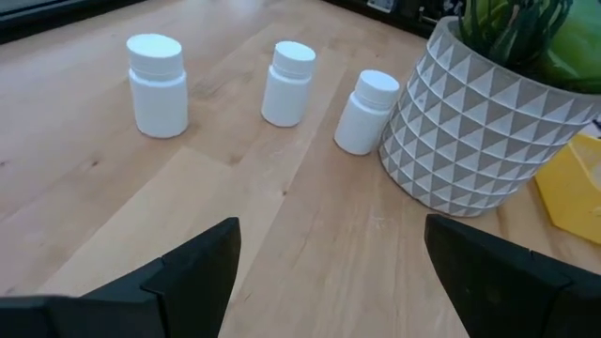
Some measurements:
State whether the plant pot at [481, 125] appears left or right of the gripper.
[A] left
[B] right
B
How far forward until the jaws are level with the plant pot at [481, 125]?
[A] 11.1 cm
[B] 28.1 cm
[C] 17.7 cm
A
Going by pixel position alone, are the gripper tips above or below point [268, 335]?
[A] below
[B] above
B
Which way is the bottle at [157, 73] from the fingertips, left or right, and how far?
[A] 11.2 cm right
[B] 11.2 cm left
B
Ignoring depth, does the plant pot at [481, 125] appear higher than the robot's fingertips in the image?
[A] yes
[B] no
A
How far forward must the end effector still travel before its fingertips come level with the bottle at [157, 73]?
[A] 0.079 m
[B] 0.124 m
B
